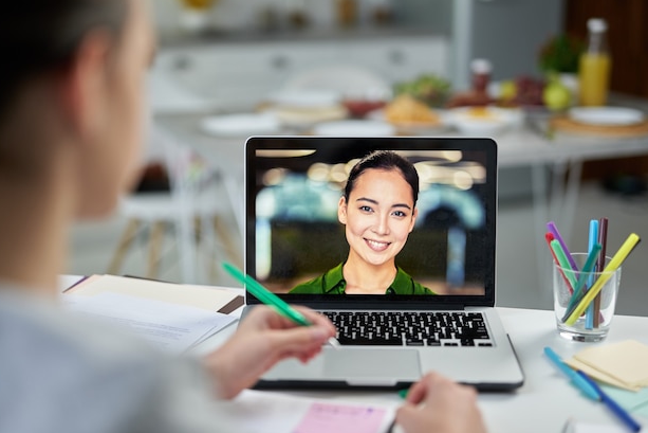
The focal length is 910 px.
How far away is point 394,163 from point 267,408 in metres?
0.41

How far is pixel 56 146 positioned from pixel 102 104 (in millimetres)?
48

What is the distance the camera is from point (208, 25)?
15.5ft

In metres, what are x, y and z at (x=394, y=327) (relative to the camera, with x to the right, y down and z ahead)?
(0.09, 0.15, 1.21)

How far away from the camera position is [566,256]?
1.24 meters

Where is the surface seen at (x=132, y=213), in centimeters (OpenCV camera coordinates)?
(-64, -1, 304)

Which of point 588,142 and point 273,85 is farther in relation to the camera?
point 273,85

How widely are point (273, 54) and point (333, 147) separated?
3.32m

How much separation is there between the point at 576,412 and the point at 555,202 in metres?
2.88

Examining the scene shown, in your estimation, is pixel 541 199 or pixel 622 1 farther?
pixel 622 1

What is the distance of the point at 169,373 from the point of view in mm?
493

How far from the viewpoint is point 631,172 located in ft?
16.4

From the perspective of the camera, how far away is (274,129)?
2.63 m

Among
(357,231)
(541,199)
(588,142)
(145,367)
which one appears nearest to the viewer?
(145,367)

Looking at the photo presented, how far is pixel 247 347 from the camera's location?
1.00m

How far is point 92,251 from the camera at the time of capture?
12.5 feet

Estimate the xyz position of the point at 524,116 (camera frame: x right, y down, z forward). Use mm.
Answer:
(621, -307, 2821)

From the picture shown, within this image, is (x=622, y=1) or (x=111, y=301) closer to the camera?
(x=111, y=301)

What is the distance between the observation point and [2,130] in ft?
1.66

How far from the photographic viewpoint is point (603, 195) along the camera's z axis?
465 cm

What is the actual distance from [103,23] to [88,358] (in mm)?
190

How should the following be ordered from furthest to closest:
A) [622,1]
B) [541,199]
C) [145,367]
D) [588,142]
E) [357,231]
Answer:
1. [622,1]
2. [541,199]
3. [588,142]
4. [357,231]
5. [145,367]

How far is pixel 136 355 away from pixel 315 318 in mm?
565
